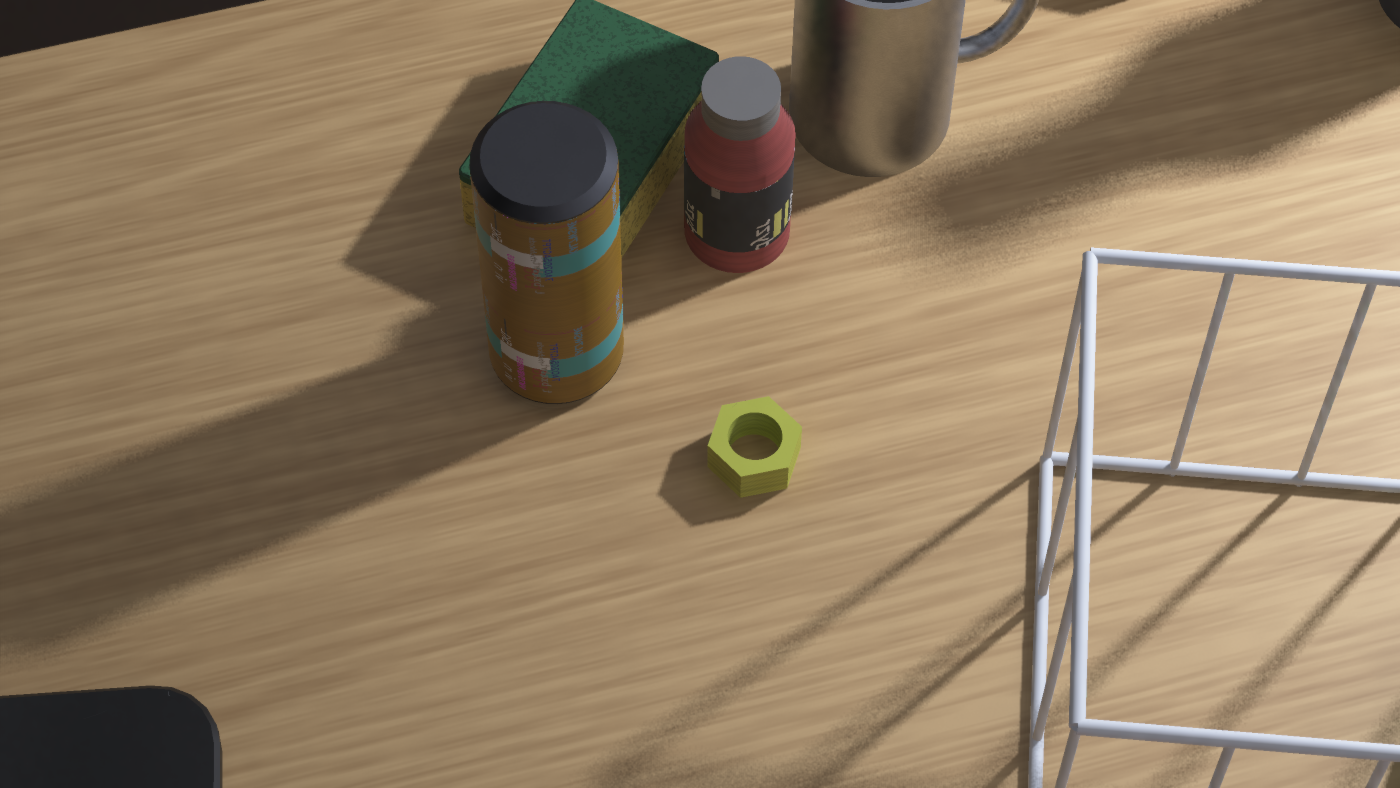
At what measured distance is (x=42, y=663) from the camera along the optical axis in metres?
1.11

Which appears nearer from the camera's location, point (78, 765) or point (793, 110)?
point (78, 765)

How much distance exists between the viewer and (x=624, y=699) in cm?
110.2

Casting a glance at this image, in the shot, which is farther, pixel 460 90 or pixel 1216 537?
pixel 460 90

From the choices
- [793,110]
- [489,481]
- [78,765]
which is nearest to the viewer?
[78,765]

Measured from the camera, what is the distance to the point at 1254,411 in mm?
1166

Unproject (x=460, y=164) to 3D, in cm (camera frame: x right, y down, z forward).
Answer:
(-9.8, -9.4, 122.4)

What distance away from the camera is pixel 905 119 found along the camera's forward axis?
1191 mm

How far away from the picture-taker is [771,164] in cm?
114.2

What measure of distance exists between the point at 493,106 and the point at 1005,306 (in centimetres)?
22.9

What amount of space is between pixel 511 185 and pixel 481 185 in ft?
0.04

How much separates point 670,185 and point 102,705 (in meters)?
0.31

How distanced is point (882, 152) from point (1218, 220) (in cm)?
13.9

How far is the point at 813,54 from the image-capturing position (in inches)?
46.13

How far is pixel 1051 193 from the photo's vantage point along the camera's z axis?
1218 millimetres

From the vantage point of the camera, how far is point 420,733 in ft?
3.59

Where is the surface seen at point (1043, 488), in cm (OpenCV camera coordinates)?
(13.1, 3.6, 114.1)
